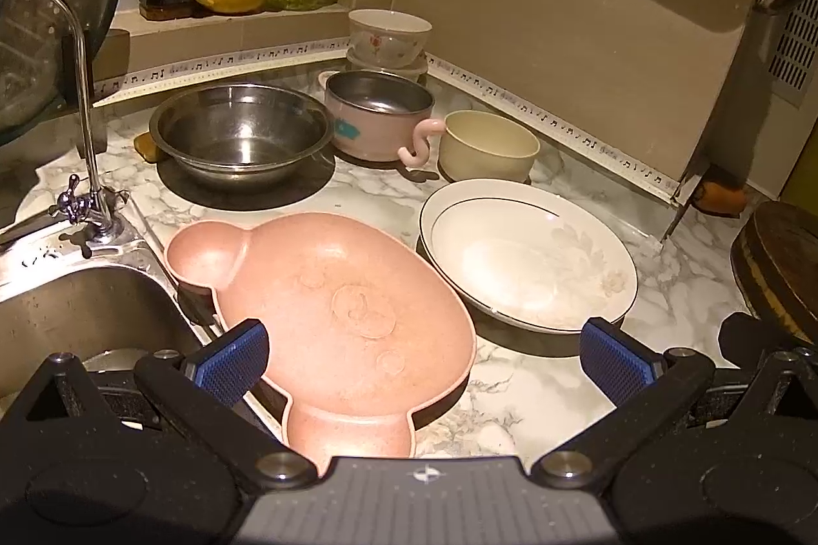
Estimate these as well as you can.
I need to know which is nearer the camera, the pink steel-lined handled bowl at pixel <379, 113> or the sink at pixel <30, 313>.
sink
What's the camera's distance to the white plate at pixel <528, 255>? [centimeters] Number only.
45.4
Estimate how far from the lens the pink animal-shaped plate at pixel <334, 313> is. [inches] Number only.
13.9
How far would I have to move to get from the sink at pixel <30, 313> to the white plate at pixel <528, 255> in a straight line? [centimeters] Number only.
47.5
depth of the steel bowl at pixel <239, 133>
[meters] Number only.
0.531
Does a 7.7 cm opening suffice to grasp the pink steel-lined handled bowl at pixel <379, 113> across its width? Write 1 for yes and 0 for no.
0
